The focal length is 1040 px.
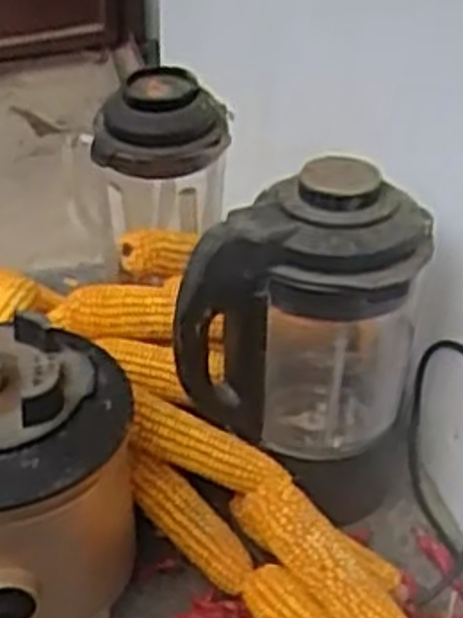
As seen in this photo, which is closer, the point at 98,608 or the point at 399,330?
the point at 98,608

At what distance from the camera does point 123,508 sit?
834mm

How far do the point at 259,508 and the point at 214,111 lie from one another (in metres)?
0.38

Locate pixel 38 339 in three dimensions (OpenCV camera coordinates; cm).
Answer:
(-14.5, 2.2, 77.7)

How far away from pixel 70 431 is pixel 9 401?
5.2 cm

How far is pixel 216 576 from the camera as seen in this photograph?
817 millimetres

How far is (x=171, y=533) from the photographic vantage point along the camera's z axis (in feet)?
2.78

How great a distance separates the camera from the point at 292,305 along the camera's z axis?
77.5 centimetres

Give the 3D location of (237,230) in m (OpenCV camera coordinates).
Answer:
(0.004, -0.056, 0.777)

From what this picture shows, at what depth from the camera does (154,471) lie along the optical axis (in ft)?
2.79

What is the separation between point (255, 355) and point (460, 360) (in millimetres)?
188

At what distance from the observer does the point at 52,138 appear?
257.0cm

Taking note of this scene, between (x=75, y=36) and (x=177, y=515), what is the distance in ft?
7.00

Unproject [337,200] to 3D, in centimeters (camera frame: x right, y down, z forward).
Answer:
(7.6, -7.8, 79.1)

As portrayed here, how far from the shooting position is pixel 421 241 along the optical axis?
803 mm

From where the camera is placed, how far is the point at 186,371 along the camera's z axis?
2.654ft

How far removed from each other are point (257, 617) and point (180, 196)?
42.1 cm

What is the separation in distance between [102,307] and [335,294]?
226 millimetres

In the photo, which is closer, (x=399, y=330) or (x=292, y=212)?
(x=292, y=212)

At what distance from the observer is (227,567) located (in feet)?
2.68
